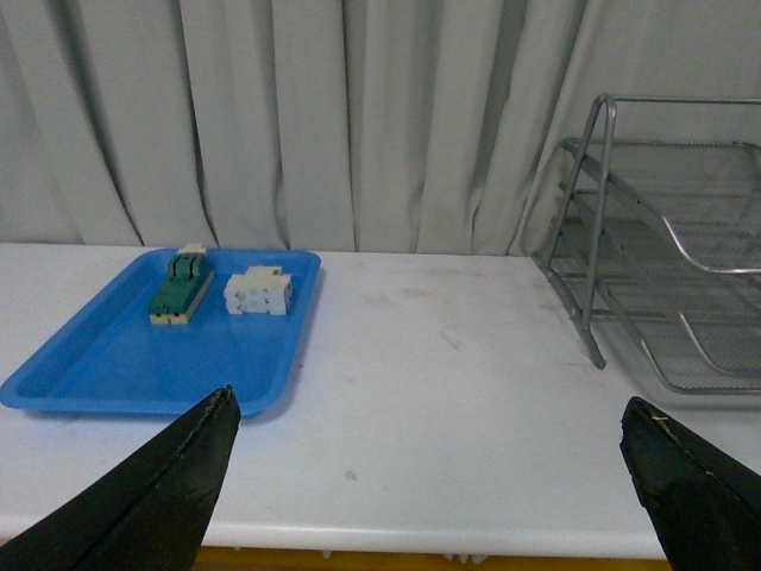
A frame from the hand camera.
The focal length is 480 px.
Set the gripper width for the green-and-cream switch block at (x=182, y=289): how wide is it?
~0.054 m.

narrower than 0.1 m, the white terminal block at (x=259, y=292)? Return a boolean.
True

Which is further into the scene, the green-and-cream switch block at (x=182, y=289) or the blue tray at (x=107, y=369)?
The green-and-cream switch block.

